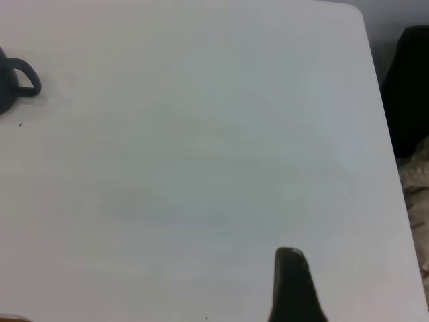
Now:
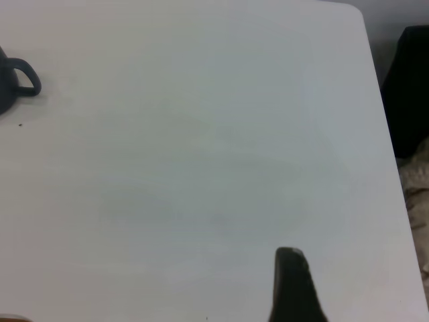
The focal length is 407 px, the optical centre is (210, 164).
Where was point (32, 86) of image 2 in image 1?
[32, 86]
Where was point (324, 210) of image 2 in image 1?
[324, 210]
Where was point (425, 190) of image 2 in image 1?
[424, 188]
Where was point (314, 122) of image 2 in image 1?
[313, 122]
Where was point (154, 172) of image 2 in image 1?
[154, 172]
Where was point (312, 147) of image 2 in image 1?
[311, 146]
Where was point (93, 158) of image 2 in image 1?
[93, 158]
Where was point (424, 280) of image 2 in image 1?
[424, 279]
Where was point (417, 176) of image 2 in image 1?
[416, 175]
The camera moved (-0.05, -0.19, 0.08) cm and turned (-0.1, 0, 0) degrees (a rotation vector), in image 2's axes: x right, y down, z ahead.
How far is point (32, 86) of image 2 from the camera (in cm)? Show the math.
Match in image 1: (32, 86)
Lens distortion: small
Corrected for the turn = (32, 86) rotated by (0.1, 0, 0) degrees = (32, 85)
Parallax in y = 85 - 86 = -1 px, too small to triangulate
Estimated depth: about 59.2 cm
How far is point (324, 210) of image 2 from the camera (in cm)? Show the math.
Match in image 1: (324, 210)
Lens distortion: small
Corrected for the turn = (324, 210) rotated by (0.1, 0, 0) degrees = (324, 209)
Parallax in y = 209 - 210 = -1 px, too small to triangulate
Estimated depth: about 53.4 cm
